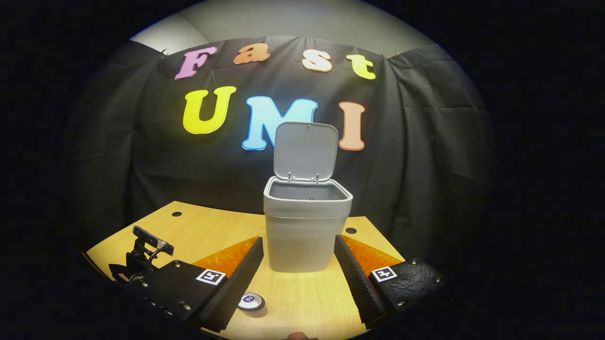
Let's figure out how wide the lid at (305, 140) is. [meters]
0.191 meters
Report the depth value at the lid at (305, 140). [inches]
17.2 inches
